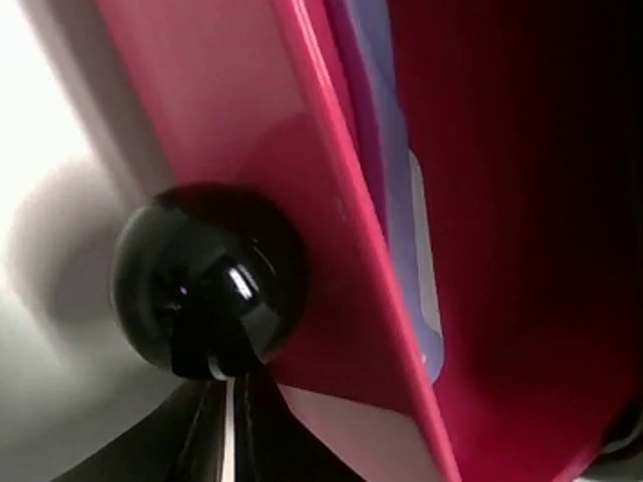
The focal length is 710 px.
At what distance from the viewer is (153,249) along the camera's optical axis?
0.321 ft

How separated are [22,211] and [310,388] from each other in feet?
0.193

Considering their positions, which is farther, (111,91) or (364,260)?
(111,91)

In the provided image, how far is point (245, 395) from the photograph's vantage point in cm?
11.5

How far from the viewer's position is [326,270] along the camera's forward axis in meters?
0.100

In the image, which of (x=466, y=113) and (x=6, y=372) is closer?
(x=6, y=372)

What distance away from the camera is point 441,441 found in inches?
4.07

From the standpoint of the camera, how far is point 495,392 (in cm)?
17.6

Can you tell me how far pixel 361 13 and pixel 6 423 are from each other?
0.100m

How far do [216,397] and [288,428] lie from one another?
0.89 inches

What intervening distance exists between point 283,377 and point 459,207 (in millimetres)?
64

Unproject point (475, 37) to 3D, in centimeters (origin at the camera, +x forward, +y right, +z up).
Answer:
(16.5, 3.4, 4.5)

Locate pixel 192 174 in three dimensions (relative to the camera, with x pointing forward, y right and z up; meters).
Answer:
(0.117, -0.021, 0.011)

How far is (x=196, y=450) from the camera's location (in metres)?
0.101

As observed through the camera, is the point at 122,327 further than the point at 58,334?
No

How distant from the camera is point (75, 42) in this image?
4.77 inches

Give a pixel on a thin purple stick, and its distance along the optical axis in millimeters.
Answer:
(372, 116), 140 millimeters

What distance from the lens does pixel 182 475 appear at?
0.297 feet
